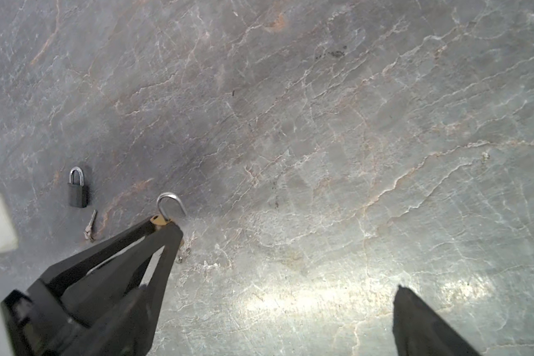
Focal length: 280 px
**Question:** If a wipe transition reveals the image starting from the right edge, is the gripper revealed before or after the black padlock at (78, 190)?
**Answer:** before

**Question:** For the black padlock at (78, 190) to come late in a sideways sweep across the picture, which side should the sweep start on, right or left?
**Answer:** right

